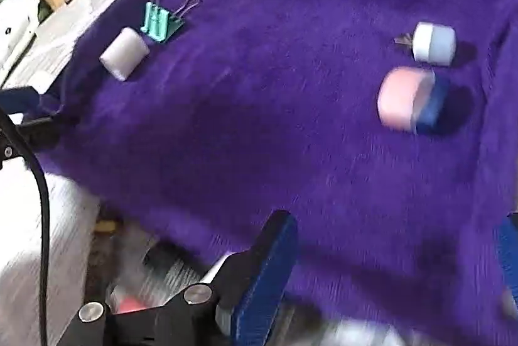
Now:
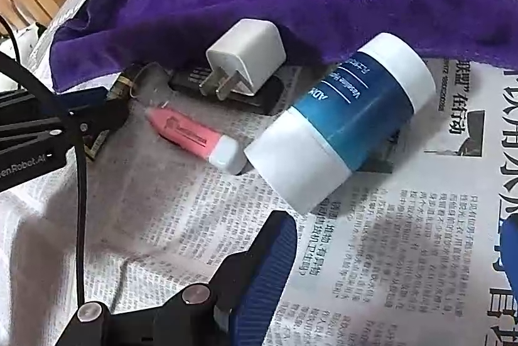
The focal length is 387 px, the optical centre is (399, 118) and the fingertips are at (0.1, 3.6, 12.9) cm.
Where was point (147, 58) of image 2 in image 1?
[122, 209]
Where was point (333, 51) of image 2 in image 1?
[334, 314]
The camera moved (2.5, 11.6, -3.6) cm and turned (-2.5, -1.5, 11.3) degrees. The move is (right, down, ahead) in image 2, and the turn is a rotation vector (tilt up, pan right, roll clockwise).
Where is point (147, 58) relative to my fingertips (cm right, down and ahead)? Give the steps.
Same point in image 1: (122, 209)
Lens distortion: too large to triangulate
Estimated depth ≈ 21.7 cm
Right of the camera ≈ -16.9 cm
Down from the camera ≈ -4.0 cm
From the fingertips = (right, down, depth) - fingertips = (-16.9, -4.0, 21.7) - (0.1, 3.6, 12.9) = (-17.0, -7.6, 8.8) cm
Between the fingers? no
